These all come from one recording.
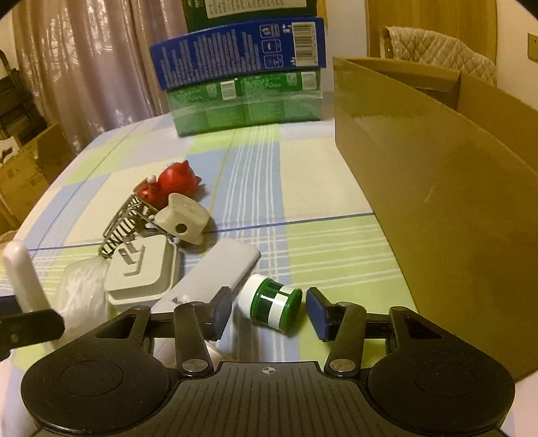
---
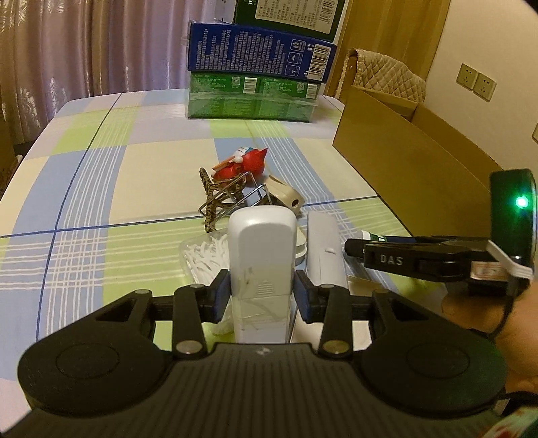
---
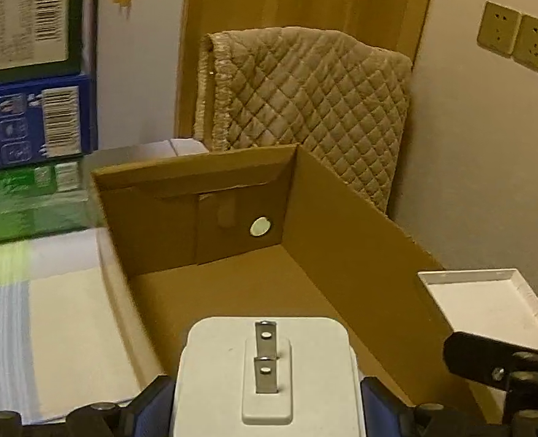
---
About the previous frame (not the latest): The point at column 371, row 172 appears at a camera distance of 380 mm.
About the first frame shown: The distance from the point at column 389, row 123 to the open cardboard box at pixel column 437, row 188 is 70 mm.
